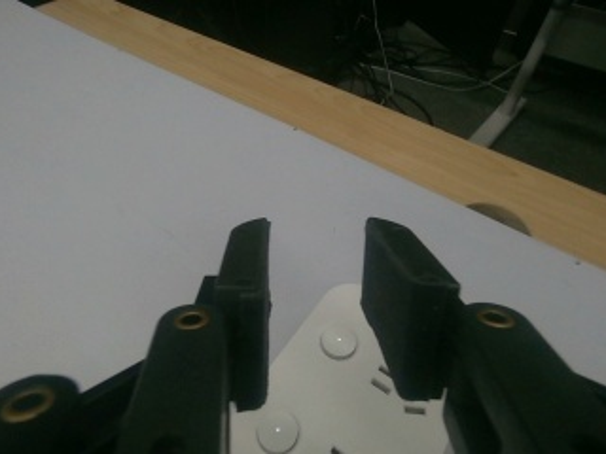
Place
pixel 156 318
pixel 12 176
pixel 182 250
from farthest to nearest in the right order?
pixel 12 176 > pixel 182 250 > pixel 156 318

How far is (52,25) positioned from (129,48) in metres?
0.081

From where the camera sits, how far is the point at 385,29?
6.083 feet

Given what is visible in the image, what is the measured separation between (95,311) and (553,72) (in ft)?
6.844

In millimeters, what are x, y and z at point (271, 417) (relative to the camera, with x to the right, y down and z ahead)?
(-11, 68, 146)

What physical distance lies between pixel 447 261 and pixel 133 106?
0.255m

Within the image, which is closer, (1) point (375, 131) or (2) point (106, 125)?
(2) point (106, 125)

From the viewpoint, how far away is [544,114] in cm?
159.2

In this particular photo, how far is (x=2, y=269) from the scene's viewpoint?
20.9 cm

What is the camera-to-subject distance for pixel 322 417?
5.84 inches

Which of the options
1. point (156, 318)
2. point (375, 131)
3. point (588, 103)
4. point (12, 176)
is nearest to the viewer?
point (156, 318)

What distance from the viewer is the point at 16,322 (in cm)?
19.1

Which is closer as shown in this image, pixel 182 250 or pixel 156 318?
pixel 156 318

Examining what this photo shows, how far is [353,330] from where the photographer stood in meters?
0.172

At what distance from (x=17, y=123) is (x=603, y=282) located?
0.397 meters

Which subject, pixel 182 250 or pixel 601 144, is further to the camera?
pixel 601 144

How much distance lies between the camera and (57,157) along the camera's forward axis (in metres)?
0.270

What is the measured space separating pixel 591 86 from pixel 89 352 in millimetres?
2110

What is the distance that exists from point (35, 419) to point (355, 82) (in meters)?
1.730

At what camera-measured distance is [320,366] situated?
16.0 cm

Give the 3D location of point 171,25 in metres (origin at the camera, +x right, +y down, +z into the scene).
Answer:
(-0.147, -0.225, 0.446)

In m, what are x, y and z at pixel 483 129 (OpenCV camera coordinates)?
(0.615, -0.334, 1.454)

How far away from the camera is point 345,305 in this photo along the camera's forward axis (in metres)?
0.179
